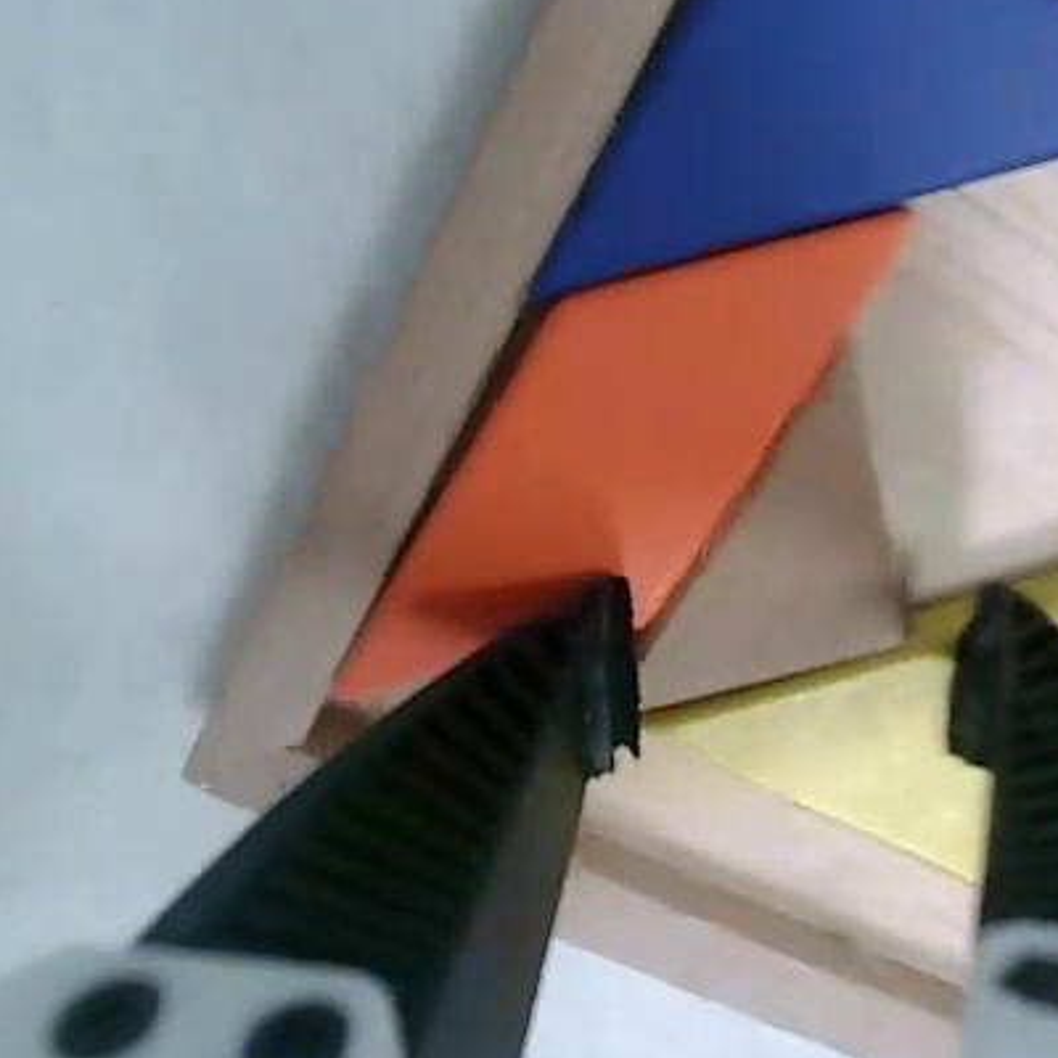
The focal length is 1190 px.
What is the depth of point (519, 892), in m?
0.097
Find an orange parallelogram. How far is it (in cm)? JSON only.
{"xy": [644, 411], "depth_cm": 11.9}
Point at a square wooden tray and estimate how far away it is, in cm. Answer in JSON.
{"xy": [614, 80], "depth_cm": 11.0}
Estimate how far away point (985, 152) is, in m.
0.113
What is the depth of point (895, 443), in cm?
12.7
